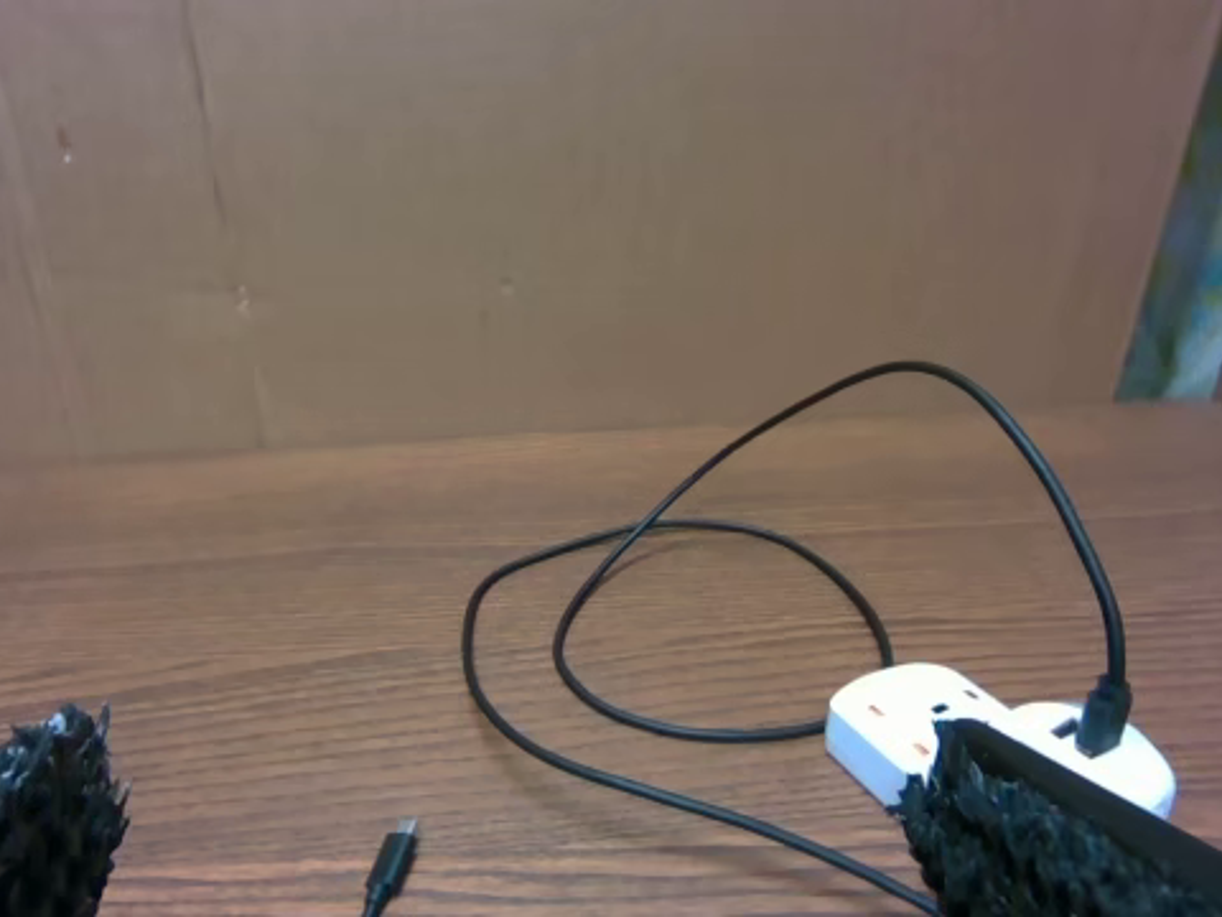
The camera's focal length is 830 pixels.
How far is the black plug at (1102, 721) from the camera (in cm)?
26.2
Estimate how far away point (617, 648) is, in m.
0.41
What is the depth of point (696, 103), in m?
0.56
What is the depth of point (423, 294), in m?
0.61
